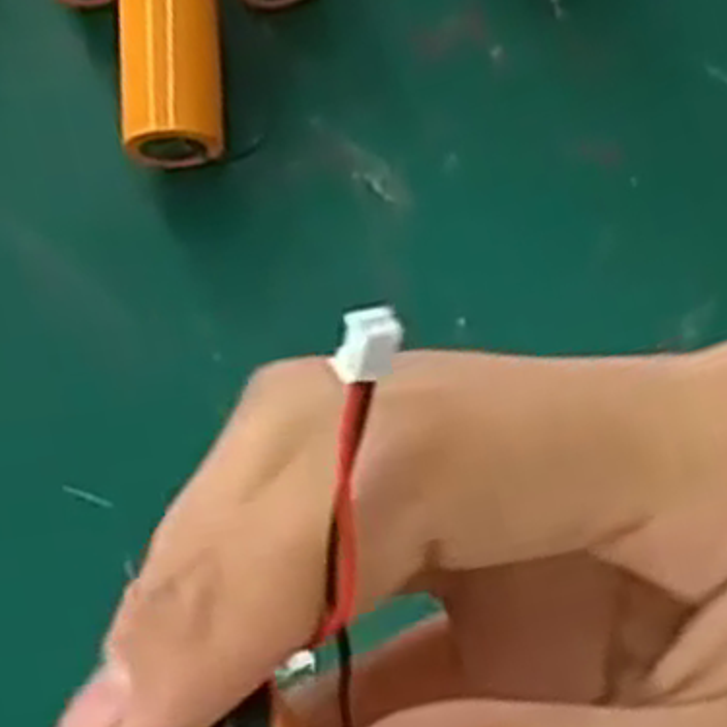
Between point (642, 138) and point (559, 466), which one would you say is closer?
point (559, 466)

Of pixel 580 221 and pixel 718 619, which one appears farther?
pixel 580 221

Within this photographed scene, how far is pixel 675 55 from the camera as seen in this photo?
32.9 centimetres

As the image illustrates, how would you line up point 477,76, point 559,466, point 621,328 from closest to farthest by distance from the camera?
1. point 559,466
2. point 621,328
3. point 477,76

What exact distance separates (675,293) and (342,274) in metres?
0.072

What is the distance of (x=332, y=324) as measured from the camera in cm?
31.1

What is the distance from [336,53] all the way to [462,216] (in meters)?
0.052

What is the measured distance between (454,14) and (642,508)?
0.226 meters

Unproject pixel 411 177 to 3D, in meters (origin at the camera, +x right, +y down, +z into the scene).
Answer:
(0.011, -0.041, 0.323)

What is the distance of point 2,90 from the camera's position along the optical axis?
34.4cm

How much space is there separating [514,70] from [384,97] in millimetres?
30

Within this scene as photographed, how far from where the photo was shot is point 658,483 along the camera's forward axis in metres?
0.134

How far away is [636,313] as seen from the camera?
0.303m

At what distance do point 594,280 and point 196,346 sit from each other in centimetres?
8.6

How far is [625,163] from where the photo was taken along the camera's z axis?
31.9cm

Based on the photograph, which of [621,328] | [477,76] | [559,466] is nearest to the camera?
[559,466]

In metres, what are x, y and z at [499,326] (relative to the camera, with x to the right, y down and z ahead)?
(0.029, -0.008, 0.305)

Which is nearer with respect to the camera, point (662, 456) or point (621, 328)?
point (662, 456)

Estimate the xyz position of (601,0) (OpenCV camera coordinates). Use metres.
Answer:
(0.055, -0.084, 0.336)

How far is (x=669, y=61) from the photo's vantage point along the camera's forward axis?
32.9 centimetres

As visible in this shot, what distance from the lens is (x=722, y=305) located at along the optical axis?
0.303m

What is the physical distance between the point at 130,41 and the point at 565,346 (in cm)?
11.5

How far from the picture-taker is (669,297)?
11.96 inches
